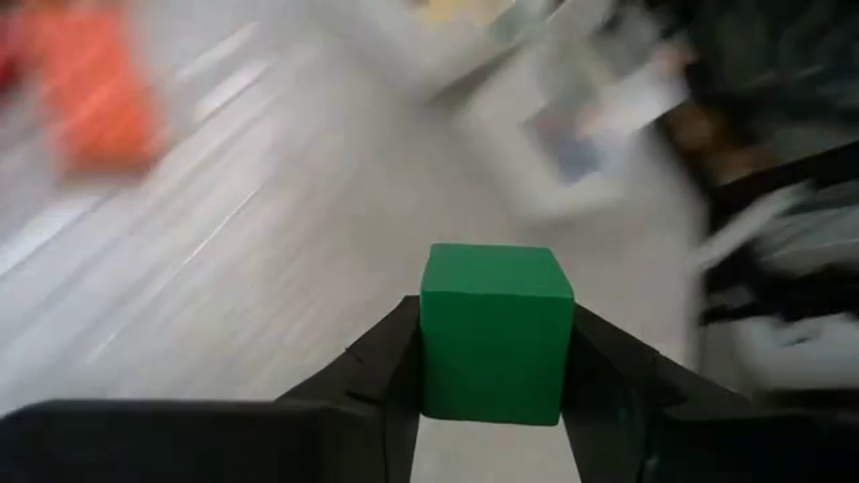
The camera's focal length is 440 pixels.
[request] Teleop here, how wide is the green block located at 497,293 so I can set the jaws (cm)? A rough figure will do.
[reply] 3cm.
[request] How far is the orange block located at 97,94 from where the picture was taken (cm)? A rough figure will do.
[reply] 16cm.
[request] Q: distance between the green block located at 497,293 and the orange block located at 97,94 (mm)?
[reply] 173mm.
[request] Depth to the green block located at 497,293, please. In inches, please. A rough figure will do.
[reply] 3in.
